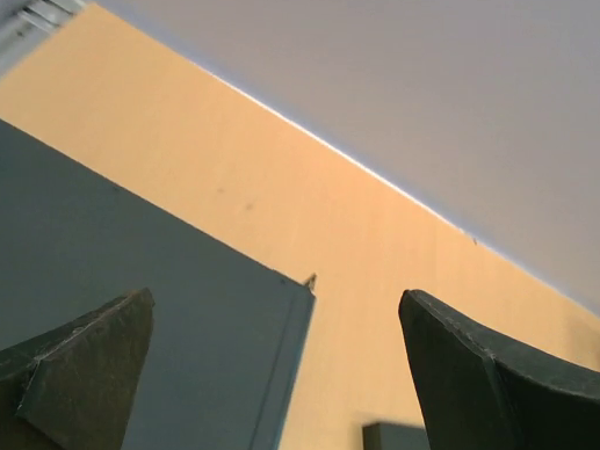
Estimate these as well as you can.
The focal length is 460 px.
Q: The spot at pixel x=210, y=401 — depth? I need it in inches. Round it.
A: The spot at pixel x=210, y=401 sits 12 in from the camera.
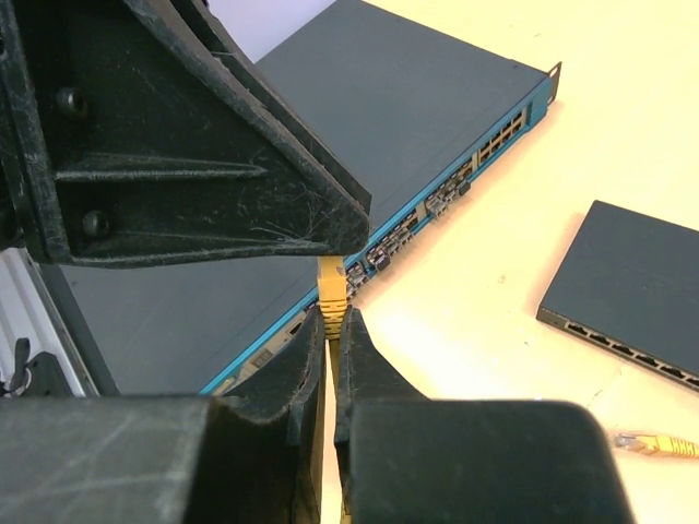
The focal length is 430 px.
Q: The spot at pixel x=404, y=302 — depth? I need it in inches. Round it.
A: The spot at pixel x=404, y=302 sits 14 in from the camera.
